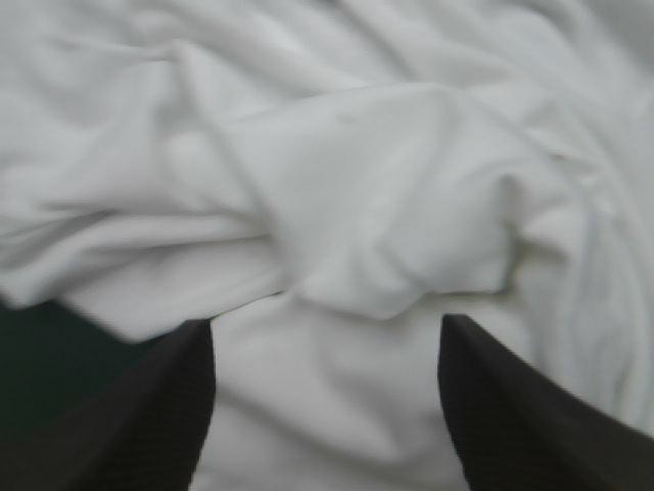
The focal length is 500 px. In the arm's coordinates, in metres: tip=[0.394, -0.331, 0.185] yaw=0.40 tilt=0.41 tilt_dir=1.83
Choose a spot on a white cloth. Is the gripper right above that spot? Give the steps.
White cloth: pixel (395, 164)
Where the gripper would land: (313, 304)
Offset right in the image ≈ 0.031 m
Offset up in the image ≈ 0.055 m
Image right, in the arm's axes = (cos(yaw), sin(yaw)) = (cos(0.40), sin(0.40)) = (0.921, 0.389)
Image up, in the arm's axes = (-sin(yaw), cos(yaw)) = (-0.389, 0.921)
Move = offset right × image right + offset up × image up = 0.031 × (0.921, 0.389) + 0.055 × (-0.389, 0.921) = (0.007, 0.063) m
Goal = tip + move = (0.394, -0.331) + (0.007, 0.063) = (0.401, -0.268) m
Distance to move = √(0.007² + 0.063²) = 0.063 m
Lined up (within 0.02 m)? 0.063 ≥ 0.02, so no
